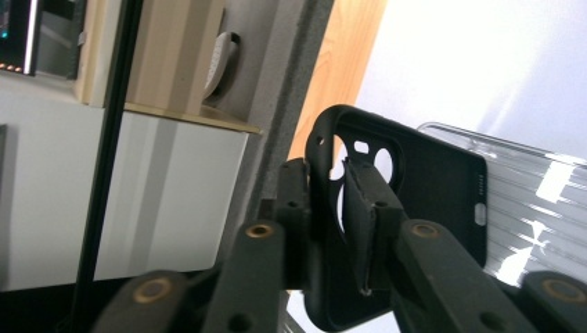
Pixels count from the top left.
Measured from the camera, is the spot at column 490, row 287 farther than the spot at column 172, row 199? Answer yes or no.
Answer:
no
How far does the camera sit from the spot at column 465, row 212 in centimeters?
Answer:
19.6 centimetres
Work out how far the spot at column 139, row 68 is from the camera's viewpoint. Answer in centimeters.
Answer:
107.8 centimetres
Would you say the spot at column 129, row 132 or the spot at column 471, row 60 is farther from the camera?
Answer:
the spot at column 129, row 132
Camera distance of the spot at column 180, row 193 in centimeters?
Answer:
131.1 centimetres
